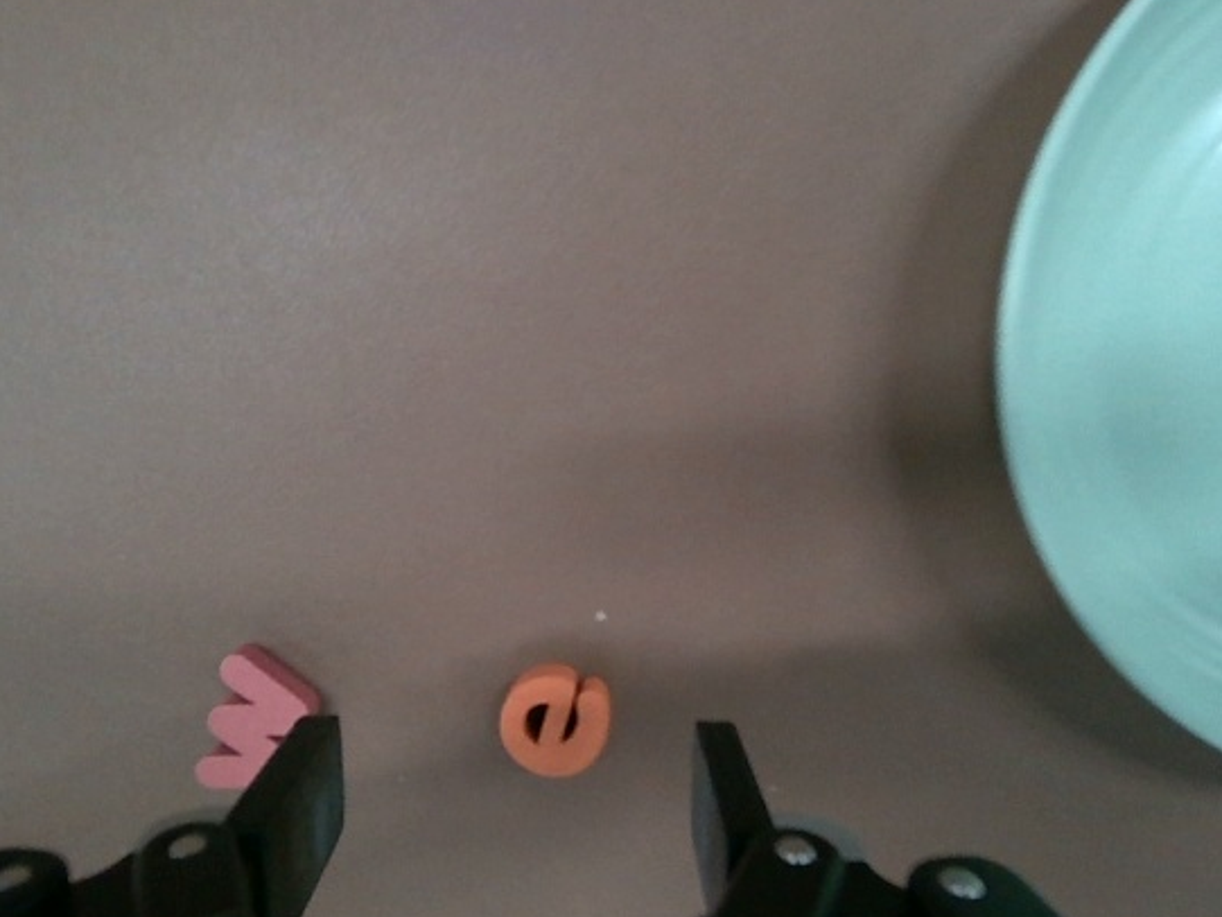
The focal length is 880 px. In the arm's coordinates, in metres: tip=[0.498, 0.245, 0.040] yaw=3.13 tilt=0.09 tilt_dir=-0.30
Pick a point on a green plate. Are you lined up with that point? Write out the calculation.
Green plate: pixel (1148, 299)
Spot straight below the gripper: (546, 681)
Gap right in the picture ≈ 0.131 m
Gap up in the picture ≈ 0.087 m
Picture right, in the arm's axes = (cos(yaw), sin(yaw)) = (cos(3.13), sin(3.13)) = (-1.000, 0.012)
Picture up, in the arm's axes = (-sin(yaw), cos(yaw)) = (-0.012, -1.000)
Move = gap right * picture right + gap up * picture up = 0.131 * (-1.000, 0.012) + 0.087 * (-0.012, -1.000) = (-0.132, -0.085) m
New position = tip + move = (0.498, 0.245) + (-0.132, -0.085) = (0.366, 0.160) m
Length of the move = sqrt((-0.132)^2 + (-0.085)^2) = 0.157 m
Lined up (within 0.02 m)? 0.157 >= 0.02, so no
